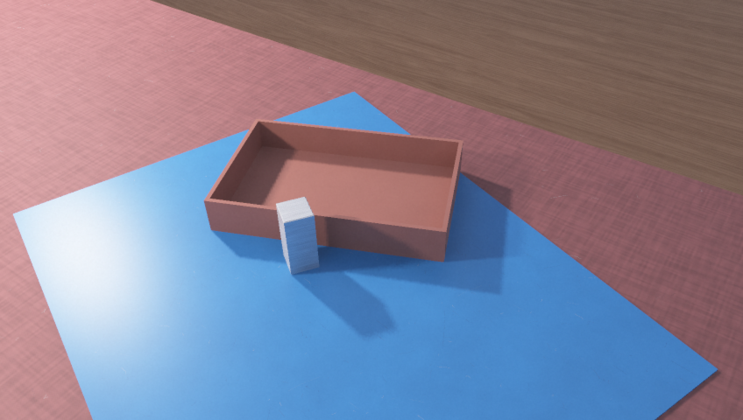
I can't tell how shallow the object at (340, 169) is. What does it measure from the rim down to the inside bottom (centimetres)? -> 3.6 centimetres
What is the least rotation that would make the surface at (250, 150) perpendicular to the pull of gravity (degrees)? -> 90°
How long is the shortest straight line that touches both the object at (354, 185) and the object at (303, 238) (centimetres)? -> 0.6 centimetres
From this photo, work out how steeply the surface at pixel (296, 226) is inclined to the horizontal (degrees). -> 90°
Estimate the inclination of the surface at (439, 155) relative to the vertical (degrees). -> 0°
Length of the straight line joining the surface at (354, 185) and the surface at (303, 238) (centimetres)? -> 13.8 centimetres
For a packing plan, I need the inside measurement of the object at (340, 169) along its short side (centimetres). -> 14.4 centimetres
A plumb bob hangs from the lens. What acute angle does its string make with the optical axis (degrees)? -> 49°
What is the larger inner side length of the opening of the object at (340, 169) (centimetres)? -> 23.5 centimetres
